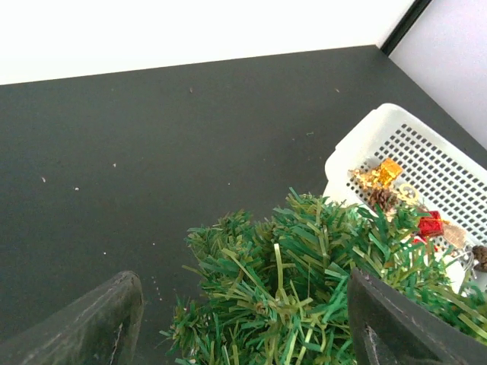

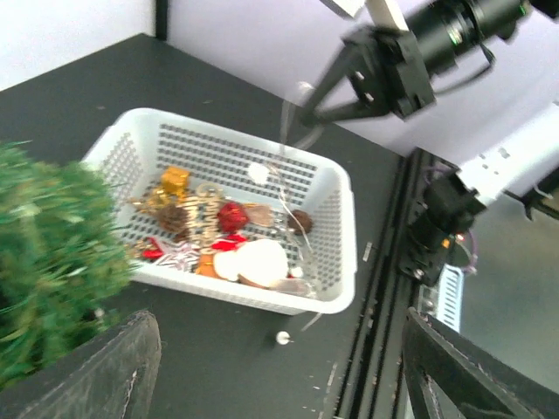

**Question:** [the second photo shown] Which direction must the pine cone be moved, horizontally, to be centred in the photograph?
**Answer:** Right.

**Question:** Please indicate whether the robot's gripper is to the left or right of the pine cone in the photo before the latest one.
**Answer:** Left.

